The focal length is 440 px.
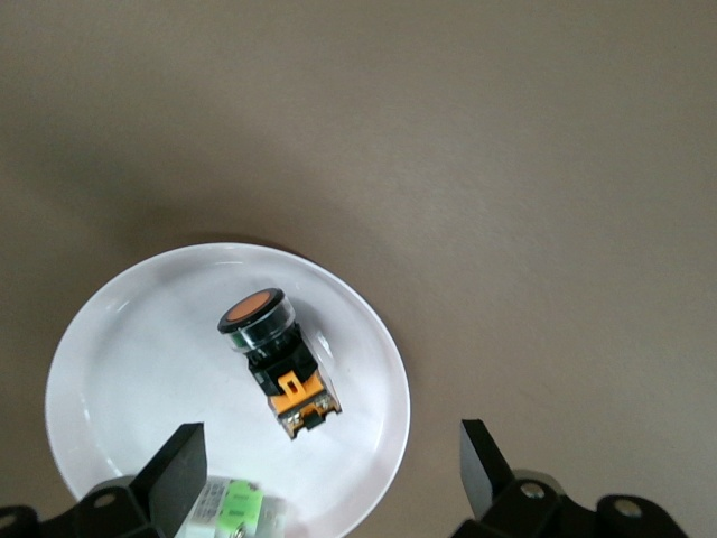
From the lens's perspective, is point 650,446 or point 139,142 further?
point 650,446

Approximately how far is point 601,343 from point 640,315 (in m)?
0.028

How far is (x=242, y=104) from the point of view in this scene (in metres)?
0.212

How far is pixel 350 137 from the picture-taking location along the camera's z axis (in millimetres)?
219

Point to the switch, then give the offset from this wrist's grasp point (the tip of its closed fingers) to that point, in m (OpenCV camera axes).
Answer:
[273,359], offset (-0.029, -0.019, 0.037)

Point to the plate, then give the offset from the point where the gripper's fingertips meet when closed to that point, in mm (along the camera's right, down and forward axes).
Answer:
(134, 359), offset (-110, -13, 66)

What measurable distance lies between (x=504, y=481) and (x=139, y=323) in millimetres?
193

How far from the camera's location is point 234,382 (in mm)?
236

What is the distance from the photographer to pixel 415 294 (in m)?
0.237

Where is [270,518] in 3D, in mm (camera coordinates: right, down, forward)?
(-50, 137, 238)

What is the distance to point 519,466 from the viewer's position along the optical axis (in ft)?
0.861

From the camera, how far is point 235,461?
245mm

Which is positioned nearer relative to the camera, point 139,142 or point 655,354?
point 139,142

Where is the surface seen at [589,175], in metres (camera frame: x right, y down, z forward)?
(0.124, -0.052, 0.232)

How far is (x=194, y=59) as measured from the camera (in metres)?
0.206

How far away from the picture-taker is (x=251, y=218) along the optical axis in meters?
0.223

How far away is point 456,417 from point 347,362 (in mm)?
74

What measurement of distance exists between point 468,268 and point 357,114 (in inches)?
3.93

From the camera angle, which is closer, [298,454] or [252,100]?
[252,100]
